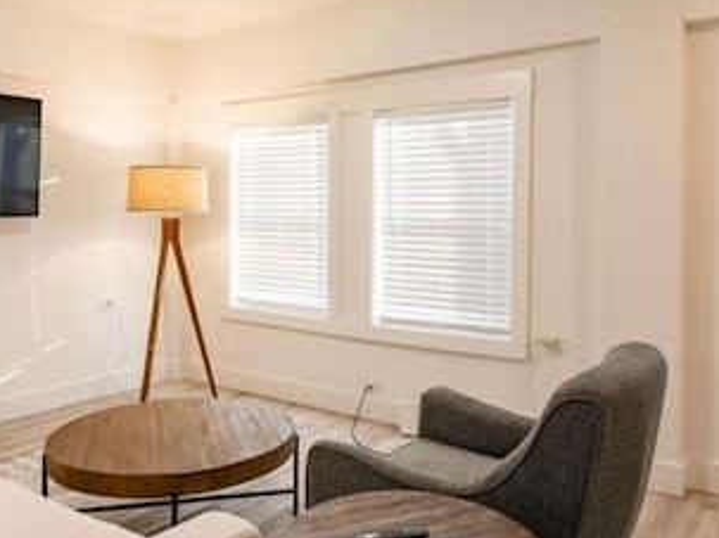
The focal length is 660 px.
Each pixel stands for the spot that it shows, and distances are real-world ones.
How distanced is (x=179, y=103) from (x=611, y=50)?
3.21 metres

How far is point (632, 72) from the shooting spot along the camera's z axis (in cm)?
309

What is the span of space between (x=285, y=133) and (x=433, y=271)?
1454 mm

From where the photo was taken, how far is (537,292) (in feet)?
11.7

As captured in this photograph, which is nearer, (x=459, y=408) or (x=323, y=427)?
(x=459, y=408)

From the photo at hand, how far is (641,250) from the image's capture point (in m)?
3.14

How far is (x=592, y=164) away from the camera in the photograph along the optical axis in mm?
3331

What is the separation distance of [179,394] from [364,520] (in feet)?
10.8

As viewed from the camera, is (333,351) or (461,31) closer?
(461,31)

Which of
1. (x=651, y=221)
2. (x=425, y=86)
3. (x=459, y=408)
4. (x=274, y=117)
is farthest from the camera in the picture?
(x=274, y=117)

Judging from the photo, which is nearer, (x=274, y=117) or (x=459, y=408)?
(x=459, y=408)

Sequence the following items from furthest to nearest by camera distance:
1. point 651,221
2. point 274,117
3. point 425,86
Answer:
1. point 274,117
2. point 425,86
3. point 651,221

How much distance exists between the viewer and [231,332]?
4.94m

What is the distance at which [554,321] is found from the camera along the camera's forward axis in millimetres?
3523

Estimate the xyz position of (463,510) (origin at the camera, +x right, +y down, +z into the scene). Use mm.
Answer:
(266, 609, 1752)

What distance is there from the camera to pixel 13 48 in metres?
3.98

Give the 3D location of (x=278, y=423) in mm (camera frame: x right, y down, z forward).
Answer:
(-328, 613, 2742)

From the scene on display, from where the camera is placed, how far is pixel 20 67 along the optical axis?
159 inches

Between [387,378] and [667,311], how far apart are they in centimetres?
171

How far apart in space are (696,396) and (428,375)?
143cm

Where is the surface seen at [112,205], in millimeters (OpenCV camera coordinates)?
(-1754, -471, 4656)

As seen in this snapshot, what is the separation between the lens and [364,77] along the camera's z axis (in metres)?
4.04

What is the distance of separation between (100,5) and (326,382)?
2848 mm
